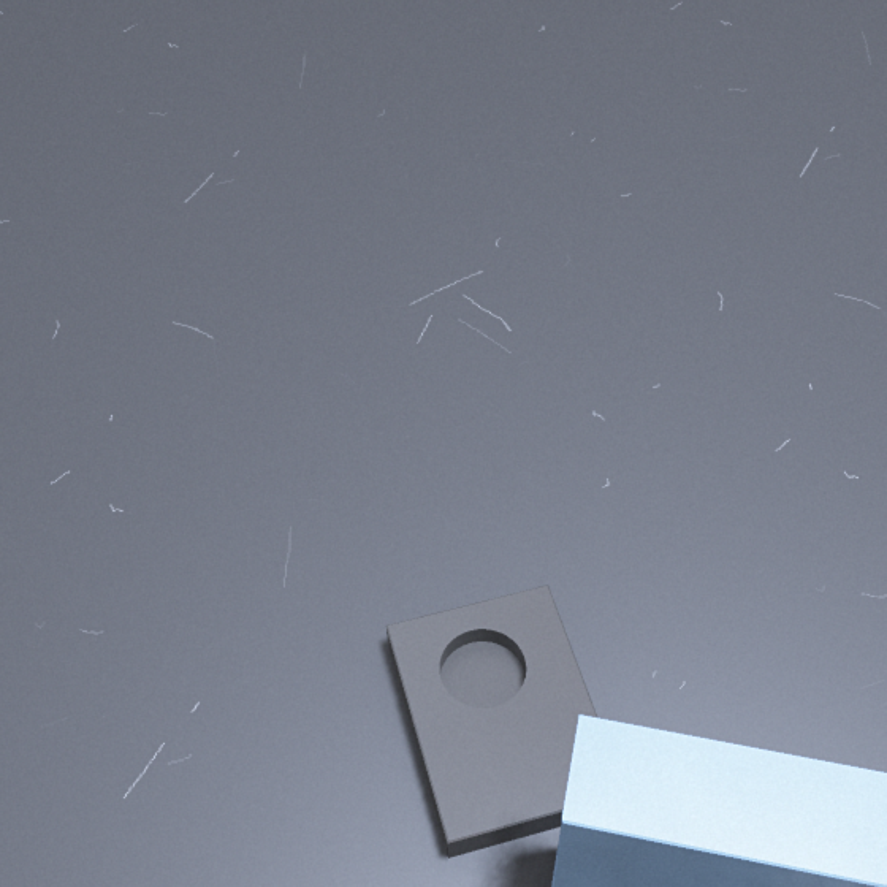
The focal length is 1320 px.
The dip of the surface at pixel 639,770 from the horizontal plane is 0°.
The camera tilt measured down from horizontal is 54°.
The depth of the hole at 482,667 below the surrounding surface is 0.8 cm.
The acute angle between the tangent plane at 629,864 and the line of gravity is 0°.
